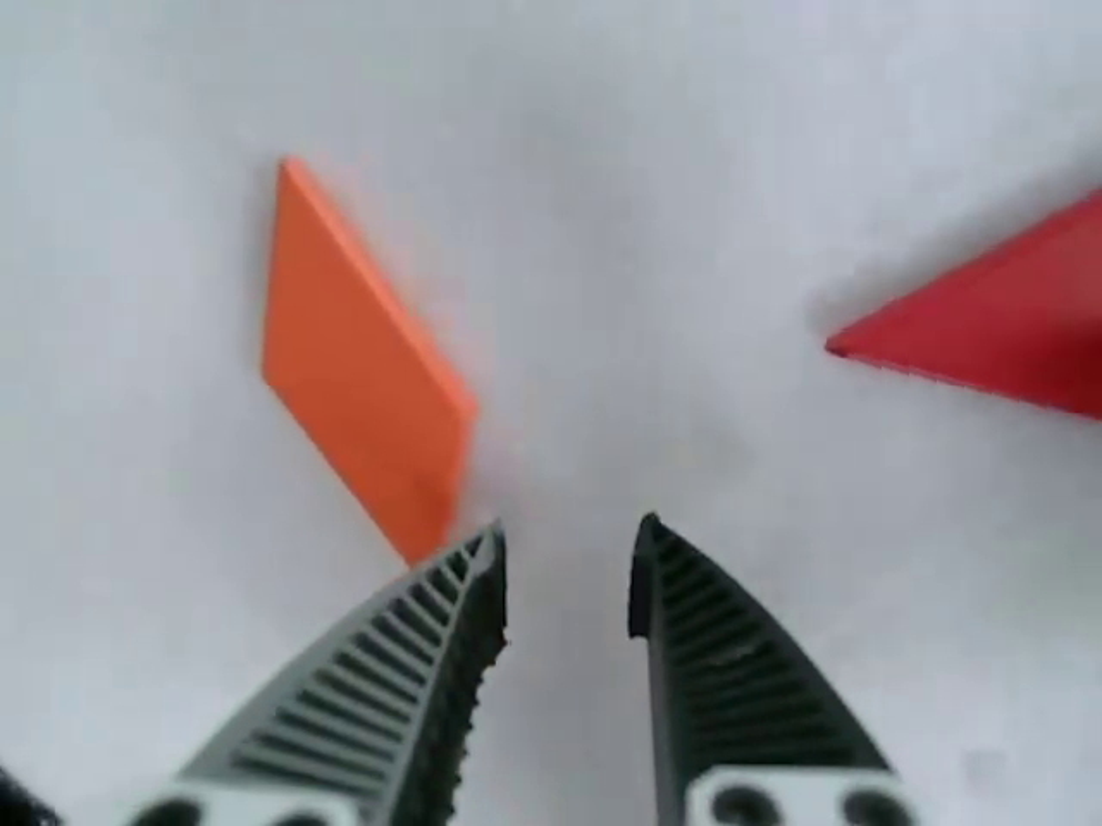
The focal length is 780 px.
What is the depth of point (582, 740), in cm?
15.6
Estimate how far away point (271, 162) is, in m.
0.127
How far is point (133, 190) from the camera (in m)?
0.128
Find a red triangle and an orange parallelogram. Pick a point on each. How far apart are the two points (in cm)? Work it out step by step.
Red triangle: pixel (1008, 326), depth ≈ 12.8 cm
Orange parallelogram: pixel (362, 374), depth ≈ 13.4 cm
Gap in the image plane ≈ 10.8 cm
Depth gap = 13.4 - 12.8 = 0.6 cm
Straight-line distance = √(gap in the image plane² + depth gap²) = √(10.8² + 0.6²) = 10.8 cm
